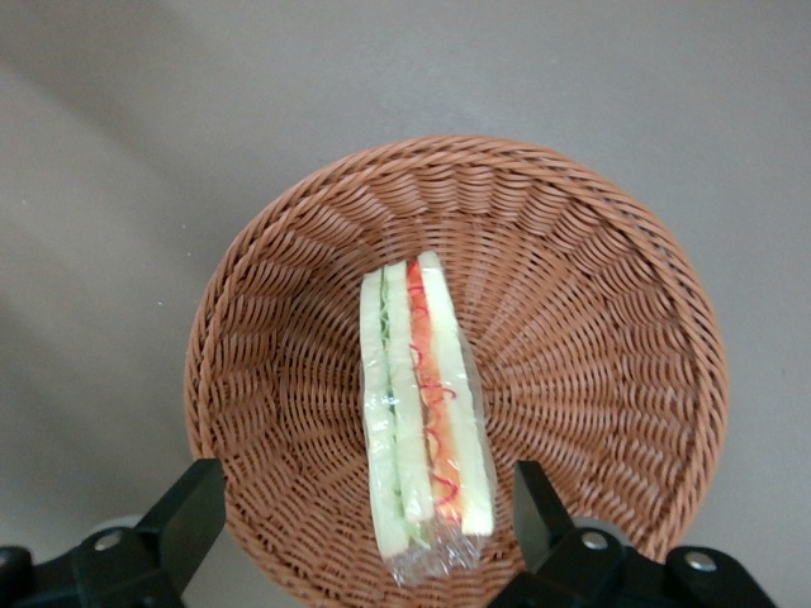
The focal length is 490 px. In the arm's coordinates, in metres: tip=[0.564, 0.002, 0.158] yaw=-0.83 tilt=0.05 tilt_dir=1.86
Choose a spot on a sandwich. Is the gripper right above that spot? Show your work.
Sandwich: pixel (422, 417)
Spot straight below the gripper: (388, 402)
Error right in the image ≈ 0.016 m
Error up in the image ≈ -0.005 m
Image right, in the arm's axes = (cos(yaw), sin(yaw)) = (cos(-0.83), sin(-0.83)) = (0.675, -0.738)
Image up, in the arm's axes = (-sin(yaw), cos(yaw)) = (0.738, 0.675)
Move = error right · image right + error up · image up = 0.016 · (0.675, -0.738) + (-0.005) · (0.738, 0.675) = (0.007, -0.015) m
Target = tip + move = (0.564, 0.002) + (0.007, -0.015) = (0.571, -0.013) m
Distance to move = √(0.007² + (-0.015)²) = 0.017 m
Lined up (within 0.02 m)? 0.017 < 0.02, so yes
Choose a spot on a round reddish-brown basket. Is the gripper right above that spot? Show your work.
Round reddish-brown basket: pixel (596, 329)
Spot straight below the gripper: (388, 402)
Error right in the image ≈ 0.120 m
Error up in the image ≈ 0.020 m
Image right, in the arm's axes = (cos(yaw), sin(yaw)) = (cos(-0.83), sin(-0.83)) = (0.675, -0.738)
Image up, in the arm's axes = (-sin(yaw), cos(yaw)) = (0.738, 0.675)
Move = error right · image right + error up · image up = 0.120 · (0.675, -0.738) + 0.020 · (0.738, 0.675) = (0.096, -0.075) m
Target = tip + move = (0.564, 0.002) + (0.096, -0.075) = (0.660, -0.073) m
Distance to move = √(0.096² + (-0.075)²) = 0.122 m
Lined up (within 0.02 m)? 0.122 ≥ 0.02, so no
